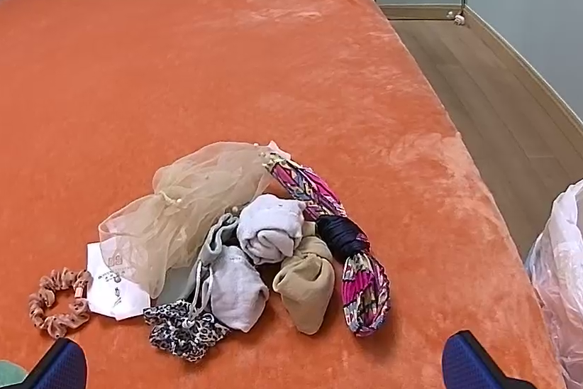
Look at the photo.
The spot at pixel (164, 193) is 8 cm above the bed.
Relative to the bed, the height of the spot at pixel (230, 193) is 5 cm.
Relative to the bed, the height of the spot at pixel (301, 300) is 4 cm.
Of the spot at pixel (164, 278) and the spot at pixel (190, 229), the spot at pixel (190, 229) is higher.
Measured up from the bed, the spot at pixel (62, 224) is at 0 cm.
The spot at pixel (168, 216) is 7 cm above the bed.
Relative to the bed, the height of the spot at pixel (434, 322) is 0 cm.
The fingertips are 20 cm off the bed.
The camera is 32 cm above the bed.
